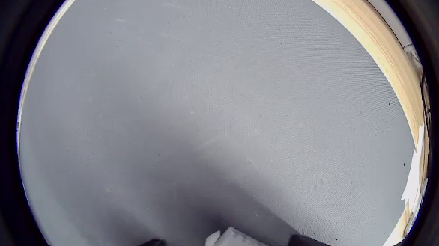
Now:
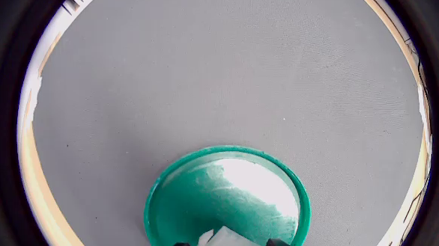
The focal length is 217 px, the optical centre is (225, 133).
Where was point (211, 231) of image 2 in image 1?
on the gripper
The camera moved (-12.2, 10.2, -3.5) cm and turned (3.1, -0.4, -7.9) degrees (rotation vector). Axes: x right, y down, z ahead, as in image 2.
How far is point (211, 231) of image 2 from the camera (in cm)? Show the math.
In image 1: it moves with the camera, so can't triangulate
Estimated depth ≈ 9.3 cm
